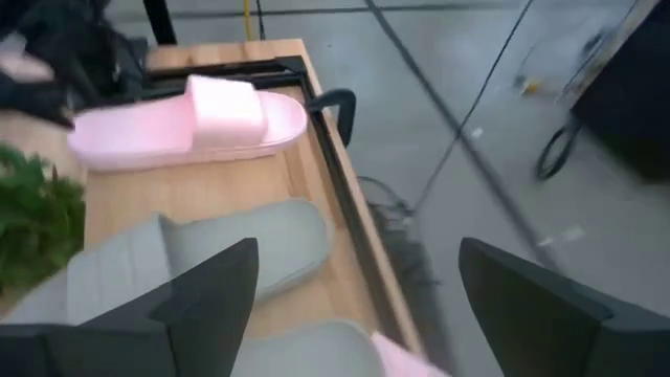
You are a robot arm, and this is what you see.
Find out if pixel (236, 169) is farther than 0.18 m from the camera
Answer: yep
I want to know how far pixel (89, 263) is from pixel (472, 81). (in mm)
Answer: The distance is about 2526 mm.
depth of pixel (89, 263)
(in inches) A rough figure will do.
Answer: The depth is 10 in.
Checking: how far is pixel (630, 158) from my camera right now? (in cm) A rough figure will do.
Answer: Estimated at 190 cm.
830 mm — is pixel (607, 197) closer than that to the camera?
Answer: nope
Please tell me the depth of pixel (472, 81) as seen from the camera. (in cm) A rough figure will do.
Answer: The depth is 234 cm.
